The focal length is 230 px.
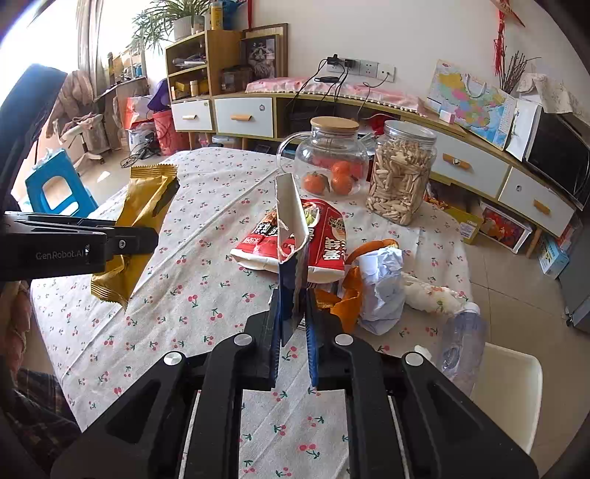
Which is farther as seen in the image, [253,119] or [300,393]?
[253,119]

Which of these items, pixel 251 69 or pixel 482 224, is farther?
pixel 251 69

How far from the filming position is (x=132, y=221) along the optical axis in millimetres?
155

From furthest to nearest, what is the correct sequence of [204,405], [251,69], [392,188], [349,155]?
[251,69] > [349,155] > [392,188] > [204,405]

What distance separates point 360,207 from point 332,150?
10.6 centimetres

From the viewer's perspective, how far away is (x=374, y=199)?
1.163 ft

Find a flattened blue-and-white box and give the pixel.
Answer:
[291, 228]

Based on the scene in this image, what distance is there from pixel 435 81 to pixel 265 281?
1.082 meters

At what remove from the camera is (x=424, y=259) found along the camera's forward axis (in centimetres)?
28.5

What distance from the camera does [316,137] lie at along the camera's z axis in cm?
35.0

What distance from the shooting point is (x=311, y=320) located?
91mm

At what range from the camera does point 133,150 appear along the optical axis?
153.4 cm

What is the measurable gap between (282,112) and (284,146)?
2.336 feet

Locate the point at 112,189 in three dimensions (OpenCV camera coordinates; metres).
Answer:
(-1.233, -0.344, 1.138)

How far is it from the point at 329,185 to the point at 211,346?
31.0 cm

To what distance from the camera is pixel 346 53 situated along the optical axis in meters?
0.806

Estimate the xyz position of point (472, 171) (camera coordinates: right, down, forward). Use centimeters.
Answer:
(68.5, -26.9, 65.2)

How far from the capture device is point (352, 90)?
2.414 feet
